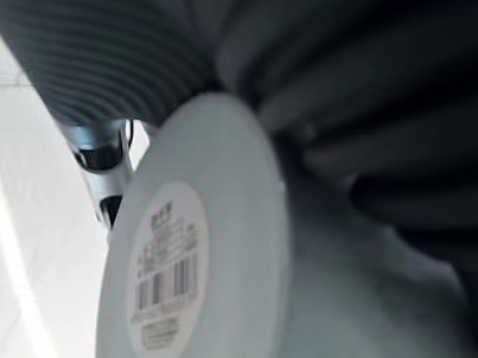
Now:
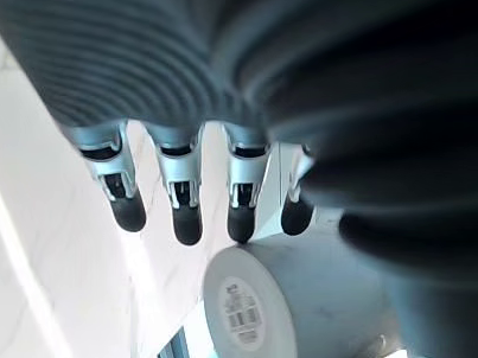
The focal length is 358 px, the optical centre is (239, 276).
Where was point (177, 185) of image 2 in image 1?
moved
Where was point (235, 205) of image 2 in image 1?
moved
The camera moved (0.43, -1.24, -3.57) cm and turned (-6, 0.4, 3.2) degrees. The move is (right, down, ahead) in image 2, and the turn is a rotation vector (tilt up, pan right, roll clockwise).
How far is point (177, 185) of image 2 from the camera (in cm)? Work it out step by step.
Match in image 1: it moved, so can't triangulate
Depth ≈ 18.3 cm
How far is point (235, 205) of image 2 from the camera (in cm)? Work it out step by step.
Match in image 1: it moved, so can't triangulate
Depth ≈ 18.9 cm
